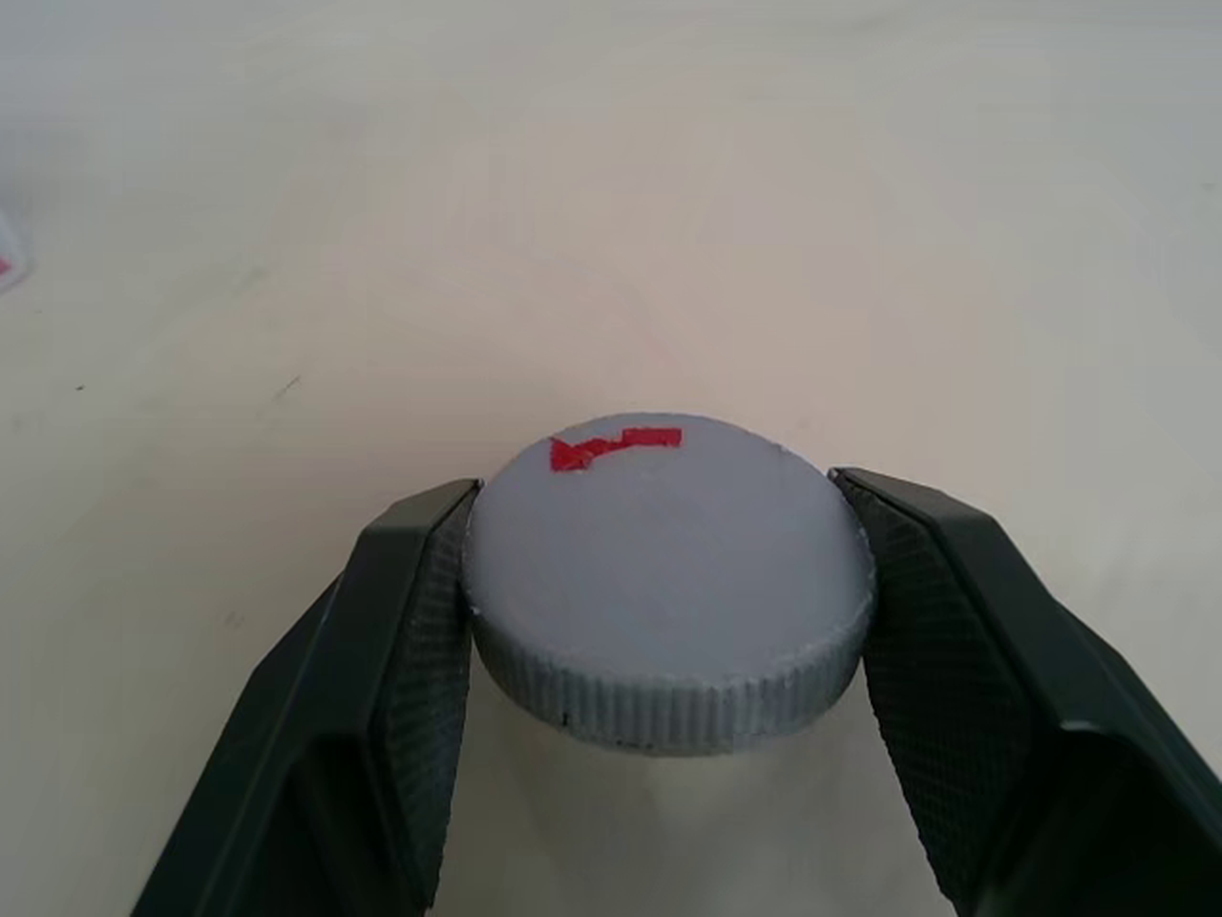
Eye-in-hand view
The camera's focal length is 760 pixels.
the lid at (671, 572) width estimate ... 4.4cm.
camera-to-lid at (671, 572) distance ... 7.9cm.
